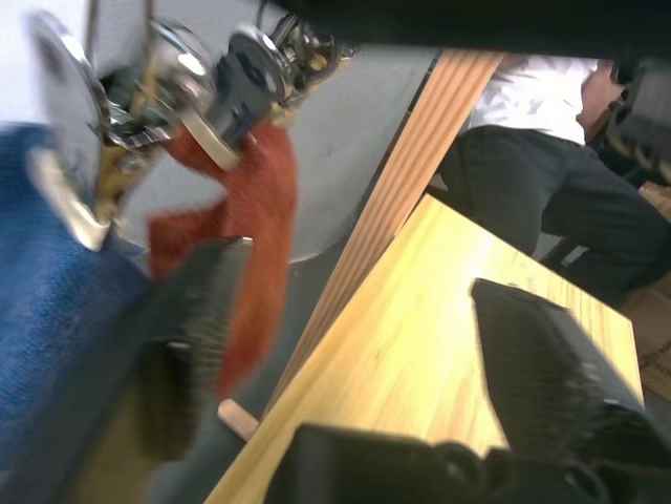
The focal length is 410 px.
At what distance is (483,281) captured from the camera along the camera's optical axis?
0.11m

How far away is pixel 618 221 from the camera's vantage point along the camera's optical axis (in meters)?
1.02

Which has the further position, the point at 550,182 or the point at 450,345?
the point at 550,182

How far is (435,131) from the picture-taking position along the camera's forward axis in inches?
14.05

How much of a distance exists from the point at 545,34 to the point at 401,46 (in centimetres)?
3.1

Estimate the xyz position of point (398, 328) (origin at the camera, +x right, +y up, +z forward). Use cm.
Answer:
(5.0, -5.8, 32.1)

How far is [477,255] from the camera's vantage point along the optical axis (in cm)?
41.5

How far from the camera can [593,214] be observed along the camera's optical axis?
1040 mm

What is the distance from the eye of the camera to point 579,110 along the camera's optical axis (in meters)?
1.03

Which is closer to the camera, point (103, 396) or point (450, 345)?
point (103, 396)

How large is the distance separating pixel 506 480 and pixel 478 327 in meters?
0.06

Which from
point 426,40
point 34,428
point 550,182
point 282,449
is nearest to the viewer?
point 34,428

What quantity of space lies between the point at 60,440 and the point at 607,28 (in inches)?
4.76

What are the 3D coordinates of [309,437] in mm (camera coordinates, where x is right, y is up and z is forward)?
(-3, -20, 46)

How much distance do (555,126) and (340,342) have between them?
984 millimetres

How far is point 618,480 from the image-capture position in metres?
0.05

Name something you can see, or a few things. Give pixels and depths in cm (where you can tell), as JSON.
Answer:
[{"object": "blue sock", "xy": [42, 273]}, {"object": "rust-red sock", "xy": [256, 210]}, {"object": "seated person", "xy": [546, 126], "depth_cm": 101.7}]

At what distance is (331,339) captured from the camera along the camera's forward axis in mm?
301
